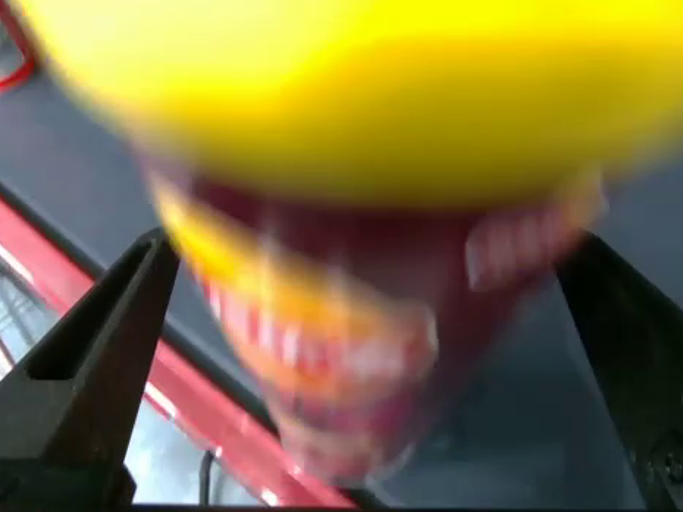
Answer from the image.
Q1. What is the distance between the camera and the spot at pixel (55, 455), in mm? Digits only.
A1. 67

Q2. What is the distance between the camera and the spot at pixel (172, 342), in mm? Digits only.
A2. 235

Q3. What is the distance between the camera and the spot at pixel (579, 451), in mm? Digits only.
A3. 214

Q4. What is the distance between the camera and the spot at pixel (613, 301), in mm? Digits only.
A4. 98

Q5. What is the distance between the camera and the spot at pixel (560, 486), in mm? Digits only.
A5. 207

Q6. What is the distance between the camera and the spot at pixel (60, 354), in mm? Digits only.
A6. 80

